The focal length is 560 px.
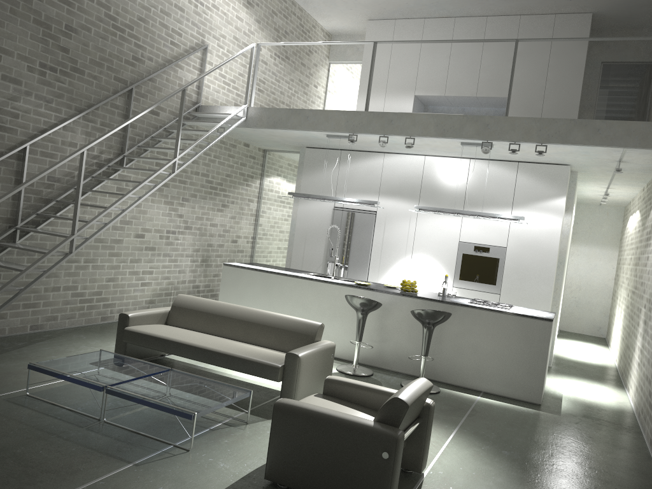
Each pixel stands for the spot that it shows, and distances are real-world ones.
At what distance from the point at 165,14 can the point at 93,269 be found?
144 inches

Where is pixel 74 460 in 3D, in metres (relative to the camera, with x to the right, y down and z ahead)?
(-1.59, 1.36, 3.56)

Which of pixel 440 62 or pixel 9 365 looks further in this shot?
pixel 440 62

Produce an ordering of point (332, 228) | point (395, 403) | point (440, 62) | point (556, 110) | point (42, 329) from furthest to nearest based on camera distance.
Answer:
point (440, 62) → point (556, 110) → point (332, 228) → point (42, 329) → point (395, 403)

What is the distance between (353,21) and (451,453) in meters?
9.60

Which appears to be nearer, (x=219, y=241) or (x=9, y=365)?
(x=9, y=365)

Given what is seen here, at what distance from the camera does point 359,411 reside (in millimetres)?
3983

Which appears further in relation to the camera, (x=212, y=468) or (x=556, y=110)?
(x=556, y=110)

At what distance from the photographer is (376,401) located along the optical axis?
4.11 m

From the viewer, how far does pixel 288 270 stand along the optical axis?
8.11 metres

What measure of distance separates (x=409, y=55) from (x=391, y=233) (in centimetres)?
422

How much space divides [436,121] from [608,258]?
776 centimetres

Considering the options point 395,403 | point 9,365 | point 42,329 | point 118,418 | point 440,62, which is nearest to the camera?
point 395,403

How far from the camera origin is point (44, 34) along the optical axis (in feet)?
20.5

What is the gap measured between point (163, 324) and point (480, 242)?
4761mm

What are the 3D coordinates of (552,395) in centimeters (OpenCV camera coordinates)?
(275, 183, 685)

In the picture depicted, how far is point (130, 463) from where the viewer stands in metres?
3.61

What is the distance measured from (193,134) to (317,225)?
97.6 inches

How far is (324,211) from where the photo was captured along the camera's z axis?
9507mm

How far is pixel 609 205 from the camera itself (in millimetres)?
12751

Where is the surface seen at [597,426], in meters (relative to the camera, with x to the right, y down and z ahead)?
(2.79, 1.87, 5.80)

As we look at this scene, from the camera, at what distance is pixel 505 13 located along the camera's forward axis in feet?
34.1

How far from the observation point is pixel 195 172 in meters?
8.96
